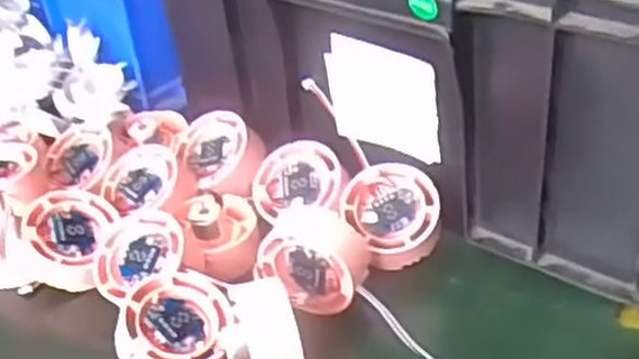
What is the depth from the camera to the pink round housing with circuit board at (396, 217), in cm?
47.4
